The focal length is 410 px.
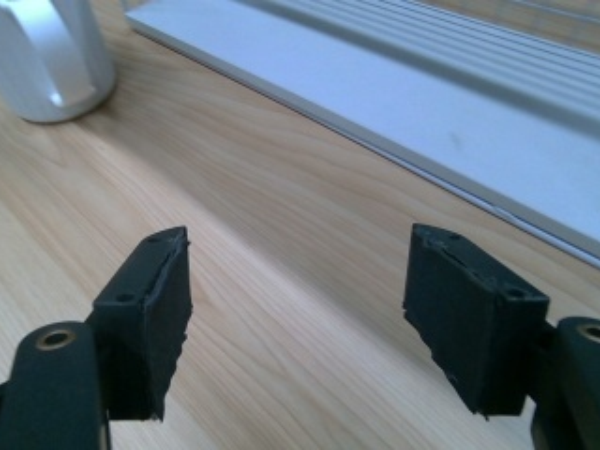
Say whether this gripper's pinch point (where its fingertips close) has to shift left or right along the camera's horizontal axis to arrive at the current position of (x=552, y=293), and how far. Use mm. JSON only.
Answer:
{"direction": "right", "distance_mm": 118}

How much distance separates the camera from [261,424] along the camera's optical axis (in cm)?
16.3

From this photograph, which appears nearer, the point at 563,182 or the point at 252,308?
the point at 252,308

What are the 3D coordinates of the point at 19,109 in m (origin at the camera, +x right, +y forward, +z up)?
(-0.193, 0.264, 0.080)

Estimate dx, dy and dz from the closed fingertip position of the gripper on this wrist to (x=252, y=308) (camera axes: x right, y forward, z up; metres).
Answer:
(-0.022, 0.081, -0.033)

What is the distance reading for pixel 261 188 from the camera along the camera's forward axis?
0.239 metres

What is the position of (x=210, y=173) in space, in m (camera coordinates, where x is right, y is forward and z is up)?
(-0.055, 0.246, 0.032)

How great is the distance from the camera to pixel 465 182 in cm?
22.8

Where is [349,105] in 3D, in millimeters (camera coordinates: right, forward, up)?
(31, 262, 76)

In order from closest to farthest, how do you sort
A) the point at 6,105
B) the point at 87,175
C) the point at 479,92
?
the point at 87,175 → the point at 479,92 → the point at 6,105

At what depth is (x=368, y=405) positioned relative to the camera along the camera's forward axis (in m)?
0.169

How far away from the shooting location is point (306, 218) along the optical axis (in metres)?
0.226

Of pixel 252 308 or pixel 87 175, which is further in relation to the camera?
pixel 87 175

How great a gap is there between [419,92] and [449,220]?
3.66 inches

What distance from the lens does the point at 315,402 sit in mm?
169

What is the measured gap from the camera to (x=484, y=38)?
0.305m

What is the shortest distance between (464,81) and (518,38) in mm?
69

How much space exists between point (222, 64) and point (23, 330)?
0.720 ft

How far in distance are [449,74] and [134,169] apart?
216mm

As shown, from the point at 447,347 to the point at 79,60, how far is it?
0.235m

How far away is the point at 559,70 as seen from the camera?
281 mm

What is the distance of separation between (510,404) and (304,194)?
6.77 inches

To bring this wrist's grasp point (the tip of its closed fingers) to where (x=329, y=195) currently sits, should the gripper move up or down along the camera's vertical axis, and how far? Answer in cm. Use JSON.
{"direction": "up", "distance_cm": 2.3}

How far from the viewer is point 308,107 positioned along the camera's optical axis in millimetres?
270

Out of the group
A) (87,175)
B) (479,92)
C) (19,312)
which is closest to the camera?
(19,312)

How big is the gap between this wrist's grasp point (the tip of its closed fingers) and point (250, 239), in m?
0.108

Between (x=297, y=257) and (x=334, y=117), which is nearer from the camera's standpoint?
(x=297, y=257)
